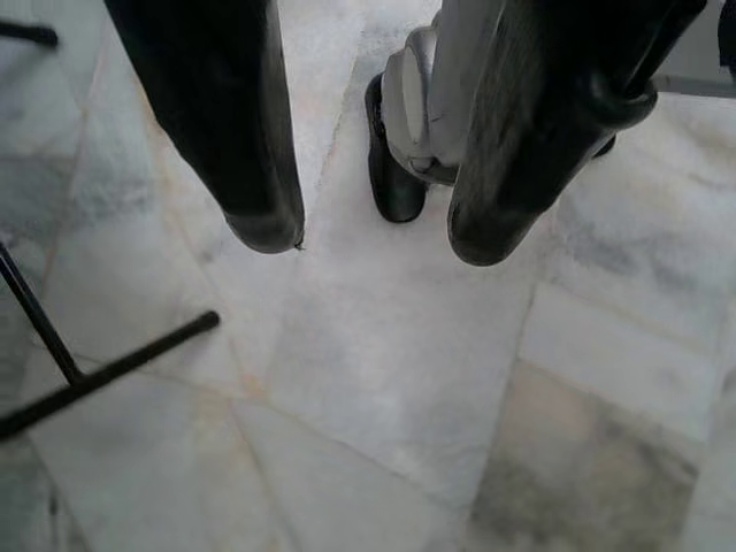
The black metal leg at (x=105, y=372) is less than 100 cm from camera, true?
yep
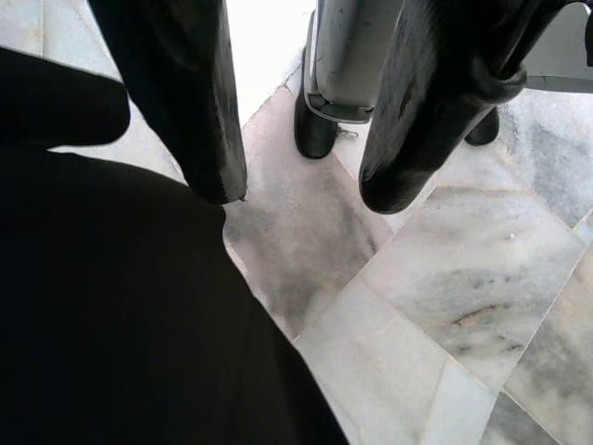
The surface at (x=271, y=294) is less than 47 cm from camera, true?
nope
